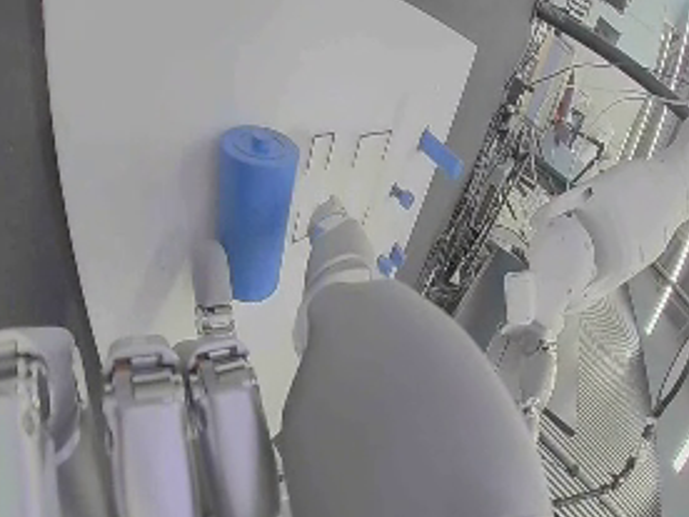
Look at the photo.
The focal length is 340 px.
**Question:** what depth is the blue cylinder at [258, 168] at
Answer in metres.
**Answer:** The depth is 0.120 m.

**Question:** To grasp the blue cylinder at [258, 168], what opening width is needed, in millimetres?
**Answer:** Something like 29 mm.

